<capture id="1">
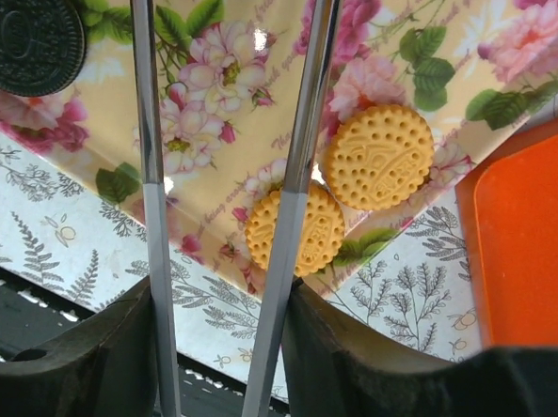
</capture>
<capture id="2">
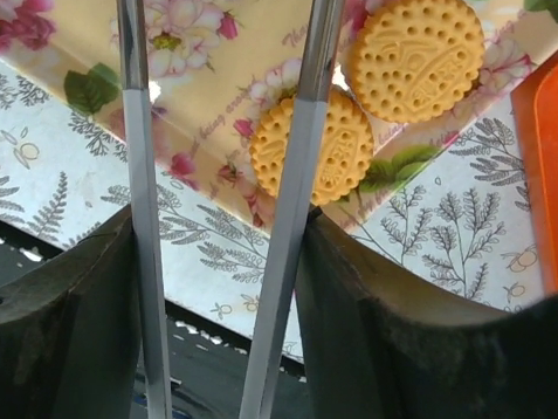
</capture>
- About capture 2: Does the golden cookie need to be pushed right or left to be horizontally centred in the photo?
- Left.
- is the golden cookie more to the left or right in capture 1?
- Right.
